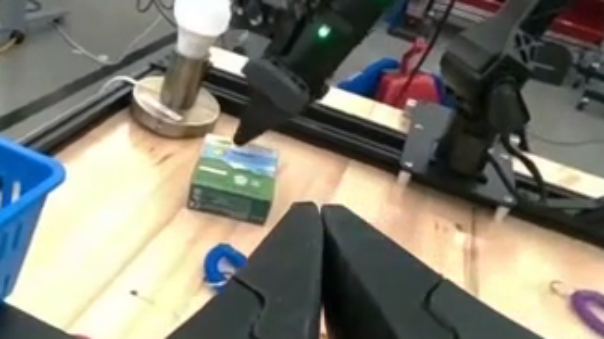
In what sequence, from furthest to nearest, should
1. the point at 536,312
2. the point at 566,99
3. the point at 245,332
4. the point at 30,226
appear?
the point at 566,99 → the point at 536,312 → the point at 30,226 → the point at 245,332

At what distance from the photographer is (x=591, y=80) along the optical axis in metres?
3.754

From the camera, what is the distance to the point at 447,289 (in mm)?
74

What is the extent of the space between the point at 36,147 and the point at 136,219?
0.393ft

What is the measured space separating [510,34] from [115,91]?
411 millimetres

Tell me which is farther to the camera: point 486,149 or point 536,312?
point 486,149

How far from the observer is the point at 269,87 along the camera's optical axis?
1.577ft

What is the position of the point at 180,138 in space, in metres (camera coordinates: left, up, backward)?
(0.129, 0.034, -0.625)

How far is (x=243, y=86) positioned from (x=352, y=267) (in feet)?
2.189

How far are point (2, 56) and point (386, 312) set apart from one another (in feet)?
9.249

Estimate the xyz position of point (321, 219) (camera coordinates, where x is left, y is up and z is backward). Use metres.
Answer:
(-0.003, -0.008, -0.097)

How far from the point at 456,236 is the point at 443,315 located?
0.548 metres

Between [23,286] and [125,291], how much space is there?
69mm

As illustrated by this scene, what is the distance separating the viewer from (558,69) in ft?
12.324

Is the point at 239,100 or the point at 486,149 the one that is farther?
the point at 239,100

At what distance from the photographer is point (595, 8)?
147.46 inches

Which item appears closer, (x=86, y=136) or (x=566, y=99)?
(x=86, y=136)

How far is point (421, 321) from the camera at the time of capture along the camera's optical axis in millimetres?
66

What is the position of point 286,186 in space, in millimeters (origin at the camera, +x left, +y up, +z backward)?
(17, -16, -596)

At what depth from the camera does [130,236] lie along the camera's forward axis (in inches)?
18.77

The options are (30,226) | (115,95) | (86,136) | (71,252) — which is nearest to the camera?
(30,226)

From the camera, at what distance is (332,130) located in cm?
69.4

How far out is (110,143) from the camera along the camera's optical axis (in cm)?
58.3
